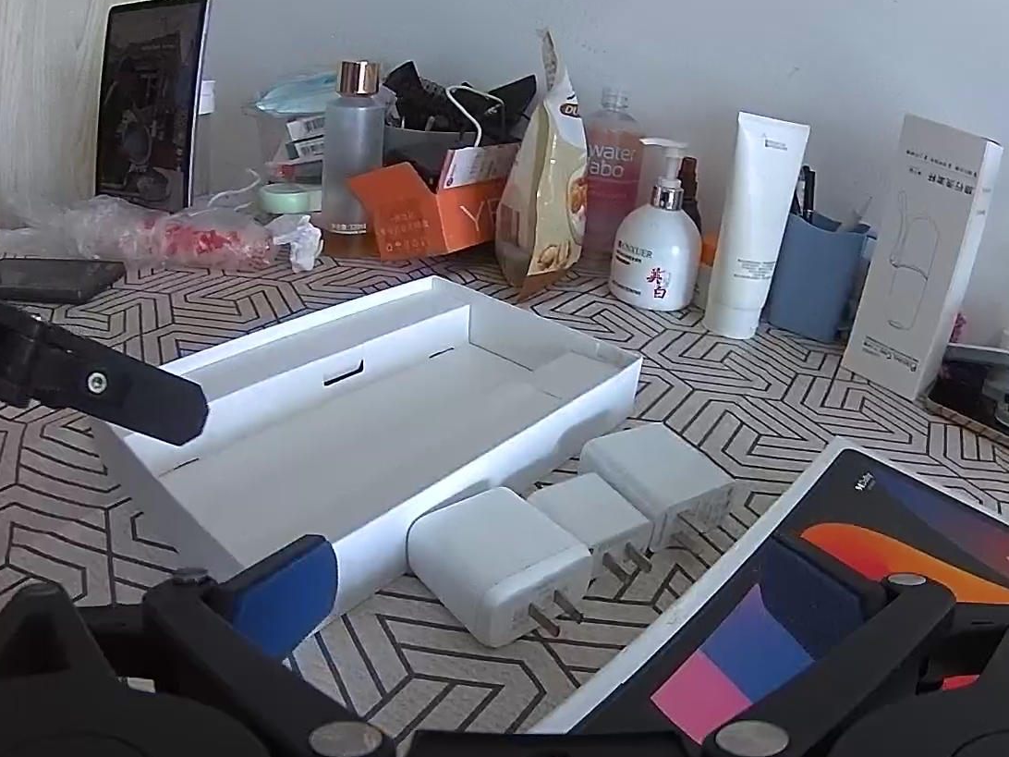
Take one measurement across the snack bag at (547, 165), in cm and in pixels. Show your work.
Physical size ≈ 5.9 cm
Endpoints: (515, 162), (586, 169)
Apparent size = √((586 - 515)² + (169 - 162)²) = 71 px
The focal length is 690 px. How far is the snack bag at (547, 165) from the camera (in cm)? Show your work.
Distance = focal length · physical size / apparent size = 690 · 5.9 / 71 = 57.3 cm
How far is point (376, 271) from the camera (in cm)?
60.0
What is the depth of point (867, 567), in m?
0.250
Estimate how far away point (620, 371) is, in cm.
38.8
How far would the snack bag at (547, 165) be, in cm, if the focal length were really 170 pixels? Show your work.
Distance = focal length · physical size / apparent size = 170 · 5.9 / 71 = 14.1 cm
